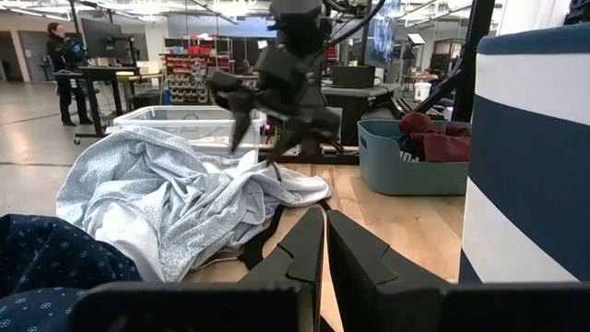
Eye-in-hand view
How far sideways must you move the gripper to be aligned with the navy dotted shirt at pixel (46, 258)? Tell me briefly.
About 198mm to the left.
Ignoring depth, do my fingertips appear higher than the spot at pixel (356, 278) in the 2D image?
Yes.
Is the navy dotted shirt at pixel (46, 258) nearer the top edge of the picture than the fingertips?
No.
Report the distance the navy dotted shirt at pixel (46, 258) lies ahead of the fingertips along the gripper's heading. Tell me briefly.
It's 87mm.
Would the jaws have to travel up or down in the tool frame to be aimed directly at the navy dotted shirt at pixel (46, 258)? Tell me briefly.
You'd move down.
